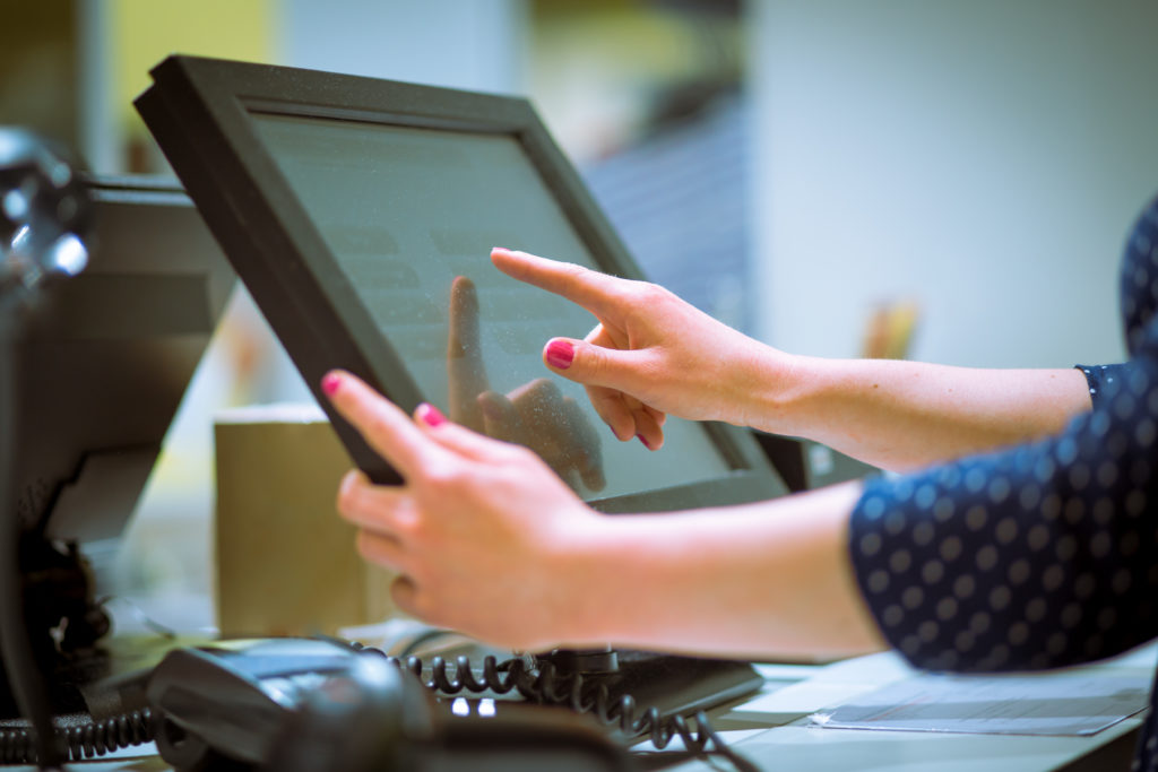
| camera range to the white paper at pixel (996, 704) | 1.031 metres. |
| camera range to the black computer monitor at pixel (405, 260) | 0.912 metres. |
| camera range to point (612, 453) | 0.978 metres. |
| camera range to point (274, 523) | 1.216 metres. |
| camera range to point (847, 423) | 1.048 metres. |
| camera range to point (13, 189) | 0.827 metres. |
